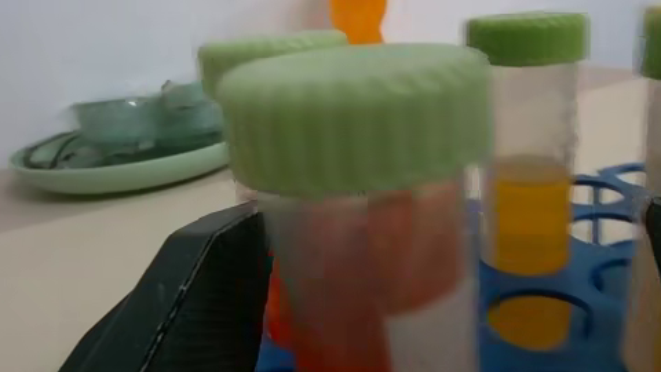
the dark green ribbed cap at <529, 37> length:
4 centimeters
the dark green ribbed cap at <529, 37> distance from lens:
15 centimeters
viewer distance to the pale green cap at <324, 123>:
6 centimeters
